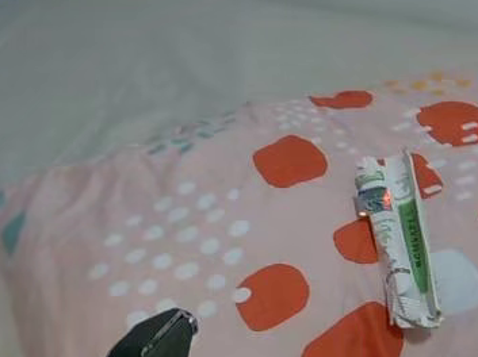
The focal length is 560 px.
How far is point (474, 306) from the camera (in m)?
0.38
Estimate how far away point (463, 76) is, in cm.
58.0
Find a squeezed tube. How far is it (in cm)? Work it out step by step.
Pixel: (401, 238)
Edges: (377, 247), (427, 237)
Size in the image = √((427 - 377)² + (247 - 237)²) = 51 px
Physical size ≈ 3.5 cm
Distance = focal length · physical size / size in the image = 560 · 3.5 / 51 = 38.4 cm
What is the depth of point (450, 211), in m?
0.42
